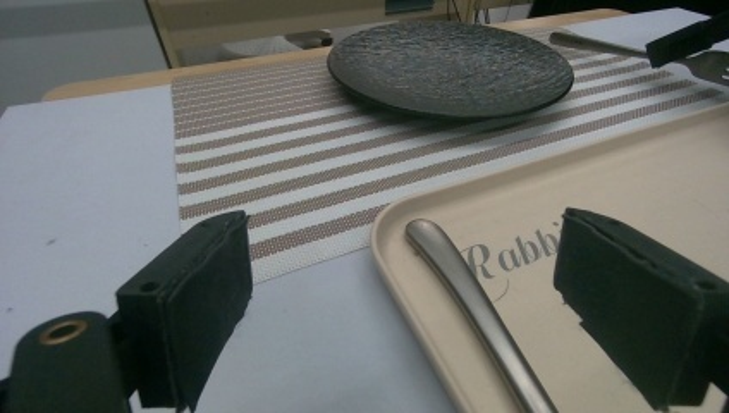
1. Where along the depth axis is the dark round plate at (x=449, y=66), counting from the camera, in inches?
approximately 13.7 inches
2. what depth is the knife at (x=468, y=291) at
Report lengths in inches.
approximately 6.5 inches
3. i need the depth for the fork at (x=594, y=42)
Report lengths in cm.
approximately 39.1 centimeters
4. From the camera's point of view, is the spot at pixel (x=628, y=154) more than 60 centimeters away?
no
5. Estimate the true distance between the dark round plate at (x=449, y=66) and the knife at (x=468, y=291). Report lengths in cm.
approximately 25.1 centimeters
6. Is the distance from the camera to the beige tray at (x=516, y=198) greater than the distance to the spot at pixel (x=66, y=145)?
no
